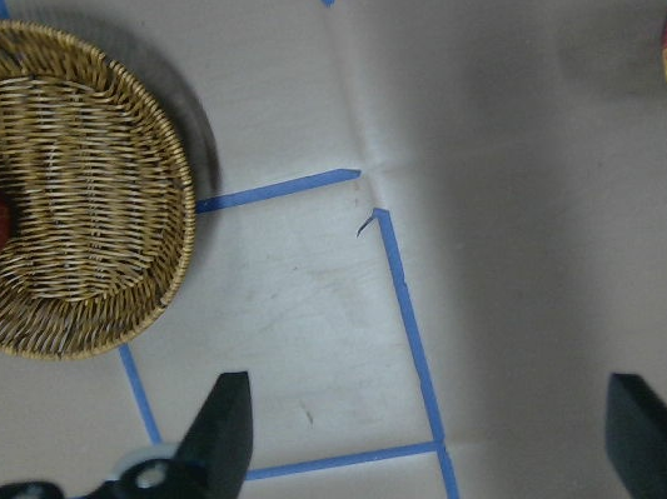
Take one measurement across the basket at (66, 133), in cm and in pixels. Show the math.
Real size ~ 22.9 cm
Edges: (80, 40), (80, 357)
Size in pixels = 357 - 40 = 317 px
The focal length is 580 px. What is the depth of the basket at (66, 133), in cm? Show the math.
Depth = focal length * real size / size in pixels = 580 * 22.9 / 317 = 41.9 cm
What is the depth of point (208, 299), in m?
0.46
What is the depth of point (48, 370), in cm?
48.8
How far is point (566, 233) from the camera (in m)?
0.43
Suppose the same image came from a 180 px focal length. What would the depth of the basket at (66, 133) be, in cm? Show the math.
Depth = focal length * real size / size in pixels = 180 * 22.9 / 317 = 13.0 cm
